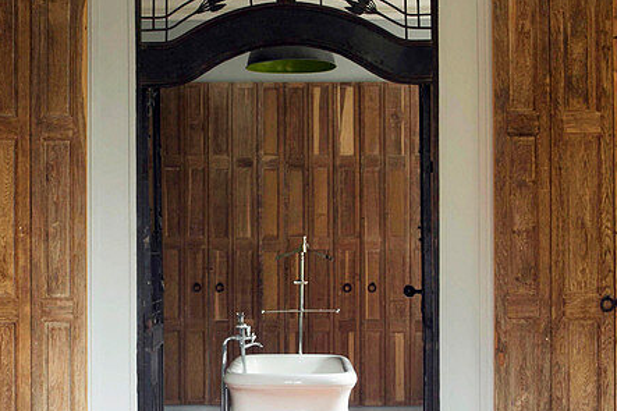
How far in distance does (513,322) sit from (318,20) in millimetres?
1728

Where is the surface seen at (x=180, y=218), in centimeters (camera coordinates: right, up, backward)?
(-105, -11, -805)

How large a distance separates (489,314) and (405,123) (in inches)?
141

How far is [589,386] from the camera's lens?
15.5 feet

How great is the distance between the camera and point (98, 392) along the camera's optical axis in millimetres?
4651

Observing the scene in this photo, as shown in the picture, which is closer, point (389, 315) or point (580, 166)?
point (580, 166)

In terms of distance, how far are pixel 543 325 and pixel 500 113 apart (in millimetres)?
1023

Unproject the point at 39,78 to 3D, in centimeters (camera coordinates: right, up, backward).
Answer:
(-129, 61, -473)

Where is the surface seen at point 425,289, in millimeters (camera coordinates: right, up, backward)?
(571, -414, -4908)

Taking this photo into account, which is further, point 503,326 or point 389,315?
point 389,315

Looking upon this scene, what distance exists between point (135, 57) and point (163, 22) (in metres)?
0.30

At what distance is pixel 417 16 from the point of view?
4963 mm

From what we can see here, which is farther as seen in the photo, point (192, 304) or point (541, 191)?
point (192, 304)

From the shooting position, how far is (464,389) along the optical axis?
4736mm

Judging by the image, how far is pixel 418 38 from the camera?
4.99 meters

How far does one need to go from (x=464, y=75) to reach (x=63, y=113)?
1.93m

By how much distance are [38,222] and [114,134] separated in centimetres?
56

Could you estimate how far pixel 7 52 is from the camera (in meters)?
4.73

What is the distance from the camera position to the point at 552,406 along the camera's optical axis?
4722 millimetres

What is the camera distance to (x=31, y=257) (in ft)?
15.3

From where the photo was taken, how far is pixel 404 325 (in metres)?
8.09
